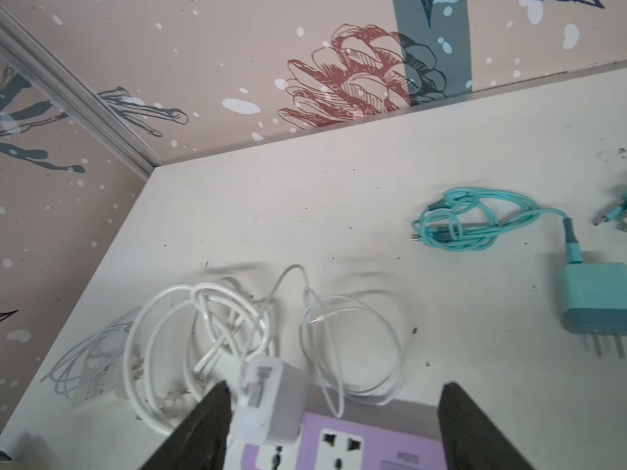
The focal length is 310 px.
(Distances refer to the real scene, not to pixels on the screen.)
* **point (546, 331) distance from point (230, 183):** 449 mm
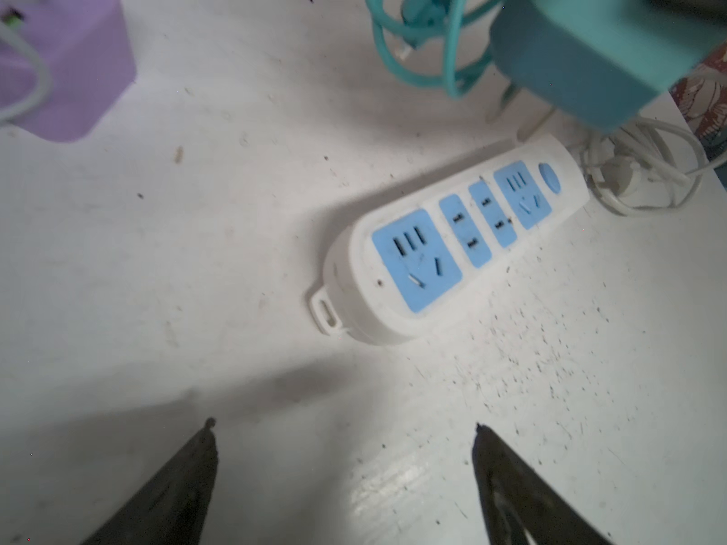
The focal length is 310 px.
* **point (142, 377) distance from point (140, 104):** 103 mm
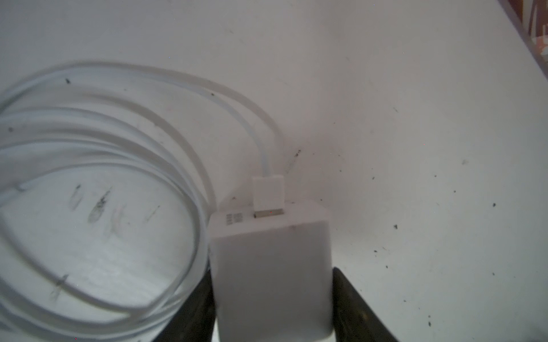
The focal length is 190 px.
* **point (407, 164) distance from point (494, 298):** 135 mm
